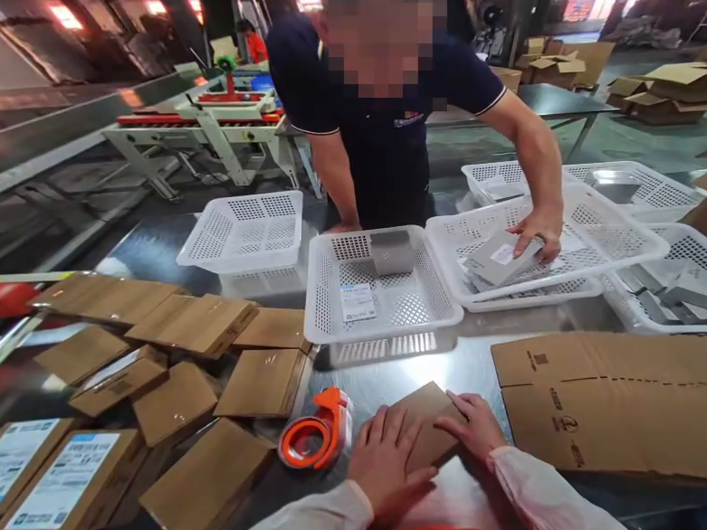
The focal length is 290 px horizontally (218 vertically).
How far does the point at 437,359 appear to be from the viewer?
195.5 cm

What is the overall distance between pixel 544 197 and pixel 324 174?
1.855 feet

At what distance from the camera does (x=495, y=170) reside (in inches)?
40.15

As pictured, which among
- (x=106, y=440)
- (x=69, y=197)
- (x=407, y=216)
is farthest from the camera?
(x=69, y=197)

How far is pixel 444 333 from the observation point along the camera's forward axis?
0.65 metres

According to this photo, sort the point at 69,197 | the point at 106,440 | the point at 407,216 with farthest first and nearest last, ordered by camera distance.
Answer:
the point at 69,197 → the point at 407,216 → the point at 106,440

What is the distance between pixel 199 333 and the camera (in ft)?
2.08

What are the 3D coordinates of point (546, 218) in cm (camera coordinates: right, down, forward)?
(38.8, -12.3, 51.8)

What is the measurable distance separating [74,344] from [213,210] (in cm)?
58.3

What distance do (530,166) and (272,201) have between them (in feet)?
2.73

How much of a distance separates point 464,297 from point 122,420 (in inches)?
30.21

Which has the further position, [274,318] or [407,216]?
[407,216]

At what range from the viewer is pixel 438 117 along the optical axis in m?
2.09

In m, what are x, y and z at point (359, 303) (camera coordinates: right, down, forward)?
(0.022, 0.131, 0.738)

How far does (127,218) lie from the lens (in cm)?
277.2

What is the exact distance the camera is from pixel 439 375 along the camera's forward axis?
6.531 ft

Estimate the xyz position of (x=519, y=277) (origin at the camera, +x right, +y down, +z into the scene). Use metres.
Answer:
(0.386, 0.039, 0.609)

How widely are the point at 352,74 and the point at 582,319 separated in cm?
88.1

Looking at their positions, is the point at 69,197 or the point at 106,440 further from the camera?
the point at 69,197

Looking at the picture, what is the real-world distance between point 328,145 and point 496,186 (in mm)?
667

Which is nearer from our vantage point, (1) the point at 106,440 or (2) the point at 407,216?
(1) the point at 106,440

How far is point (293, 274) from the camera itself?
0.93m

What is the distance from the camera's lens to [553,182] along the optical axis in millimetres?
545
